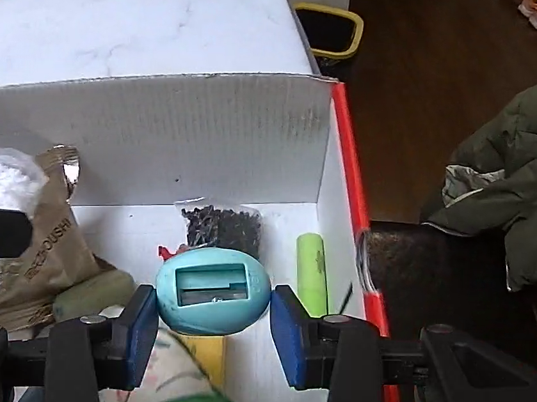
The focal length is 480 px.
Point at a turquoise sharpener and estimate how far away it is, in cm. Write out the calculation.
Position in the image: (212, 291)
Endpoints: (212, 247), (212, 335)
Size in pixels = 335 − 247 = 88 px
Real size ≈ 2.6 cm
Depth = focal length × real size / size in pixels = 480 × 2.6 / 88 = 14.2 cm
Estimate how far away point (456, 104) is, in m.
1.42
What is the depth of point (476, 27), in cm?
169.8
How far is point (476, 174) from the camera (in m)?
0.61
